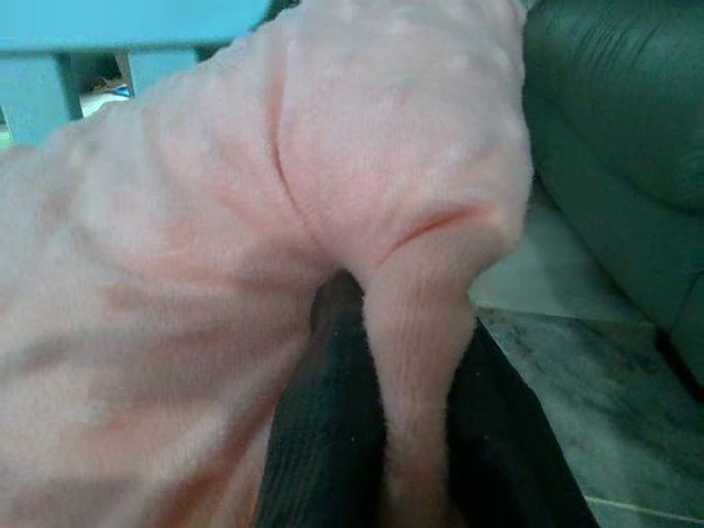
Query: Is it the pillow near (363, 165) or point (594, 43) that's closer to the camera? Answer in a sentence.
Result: That would be the pillow near (363, 165).
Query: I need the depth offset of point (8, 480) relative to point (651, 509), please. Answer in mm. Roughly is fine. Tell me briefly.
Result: Something like -397 mm.
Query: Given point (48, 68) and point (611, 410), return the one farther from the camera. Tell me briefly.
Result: Point (611, 410), by depth.
